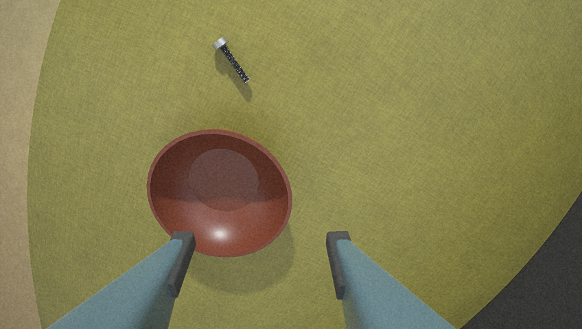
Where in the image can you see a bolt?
(230, 57)

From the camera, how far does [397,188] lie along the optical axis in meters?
0.262

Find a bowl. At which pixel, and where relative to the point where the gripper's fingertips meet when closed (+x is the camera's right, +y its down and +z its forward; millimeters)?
(219, 192), offset (-47, -10, 121)

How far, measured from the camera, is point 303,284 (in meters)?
0.308

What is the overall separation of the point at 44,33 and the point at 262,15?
3.467 ft

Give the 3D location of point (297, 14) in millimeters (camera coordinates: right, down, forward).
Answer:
(5, -107, 197)

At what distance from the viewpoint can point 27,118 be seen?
852mm

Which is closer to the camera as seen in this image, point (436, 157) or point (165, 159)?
point (165, 159)

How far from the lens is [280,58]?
21.0 centimetres

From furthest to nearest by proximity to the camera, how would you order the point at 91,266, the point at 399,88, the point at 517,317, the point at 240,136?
1. the point at 517,317
2. the point at 91,266
3. the point at 399,88
4. the point at 240,136

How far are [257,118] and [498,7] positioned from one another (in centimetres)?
23.3

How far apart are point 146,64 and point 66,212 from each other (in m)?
0.191

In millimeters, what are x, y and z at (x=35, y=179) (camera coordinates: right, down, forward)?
(-274, 17, 240)

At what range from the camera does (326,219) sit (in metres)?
0.272

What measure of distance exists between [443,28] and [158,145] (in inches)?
9.91

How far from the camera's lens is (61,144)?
0.227 meters

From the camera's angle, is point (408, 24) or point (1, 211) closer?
point (408, 24)

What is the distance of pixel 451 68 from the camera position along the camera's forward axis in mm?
217

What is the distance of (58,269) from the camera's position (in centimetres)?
29.5
